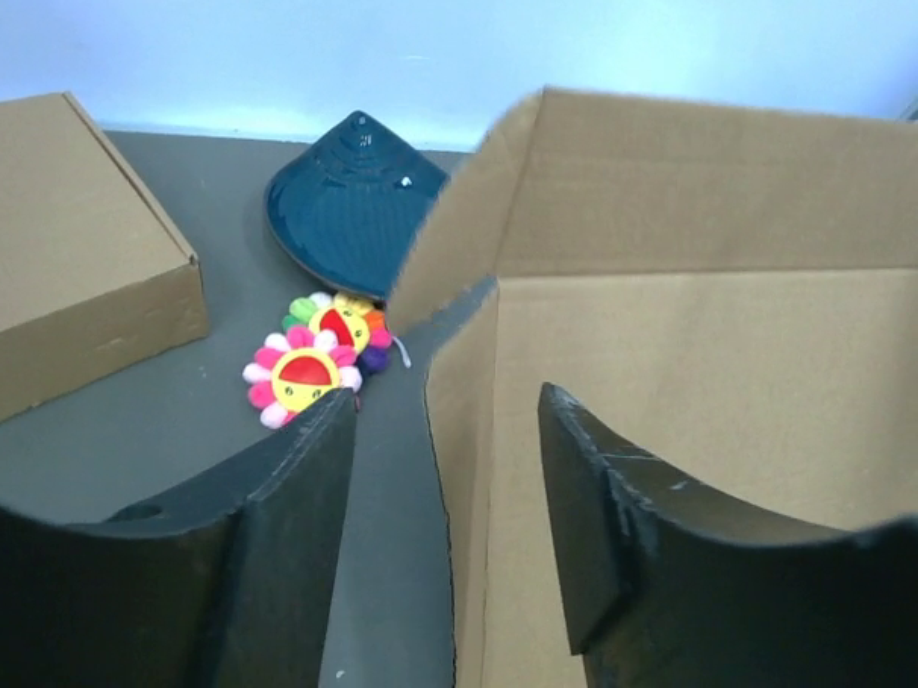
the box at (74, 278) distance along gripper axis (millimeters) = 134
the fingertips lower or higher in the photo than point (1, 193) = lower
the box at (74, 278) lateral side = left
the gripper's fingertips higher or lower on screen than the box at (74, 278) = lower
